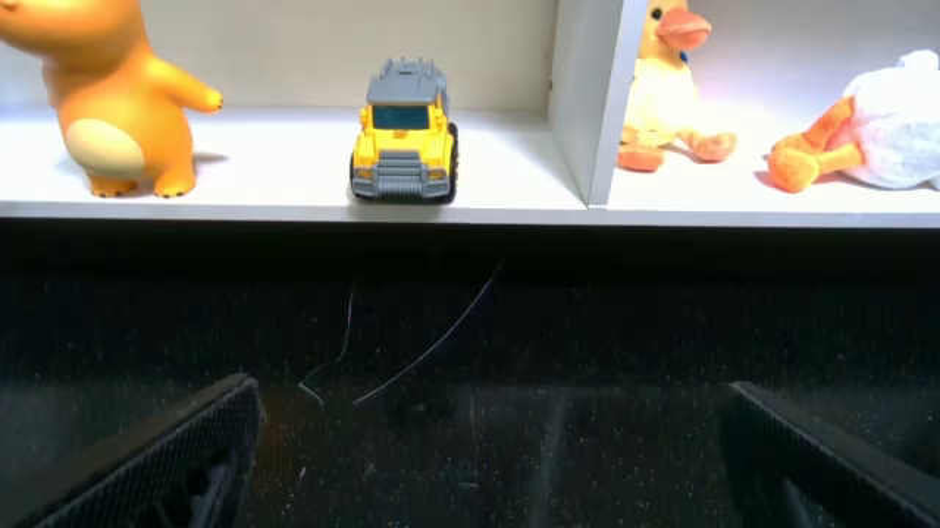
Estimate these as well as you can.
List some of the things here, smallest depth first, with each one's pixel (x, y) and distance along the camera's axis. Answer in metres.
orange dinosaur figure: [119, 106], 0.267 m
yellow toy truck: [407, 144], 0.268 m
white orange plush toy: [884, 129], 0.294 m
yellow duck plush toy: [663, 109], 0.356 m

